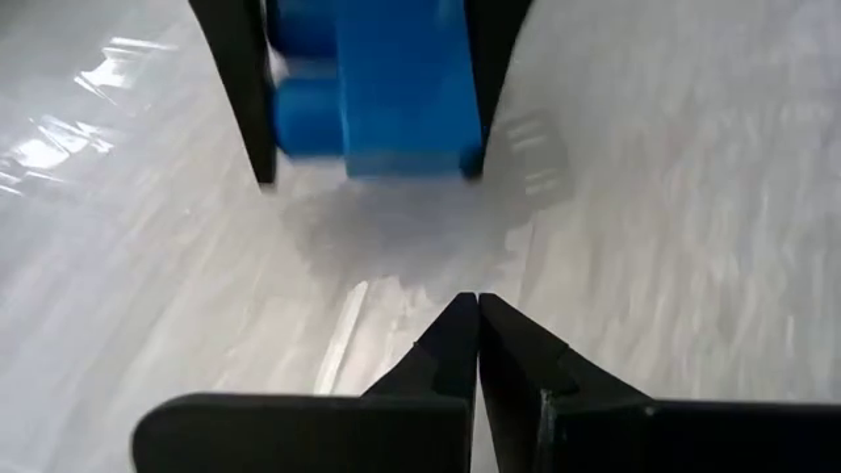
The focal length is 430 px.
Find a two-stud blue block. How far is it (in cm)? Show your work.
Pixel: (375, 96)
Edge pixels: (277, 88), (473, 88)
Size in pixels = 473 - 277 = 196 px
Real size ≈ 5.4 cm
Distance = focal length × real size / size in pixels = 430 × 5.4 / 196 = 11.8 cm
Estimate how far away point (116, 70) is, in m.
0.217
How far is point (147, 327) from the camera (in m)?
0.150
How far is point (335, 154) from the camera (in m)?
0.120
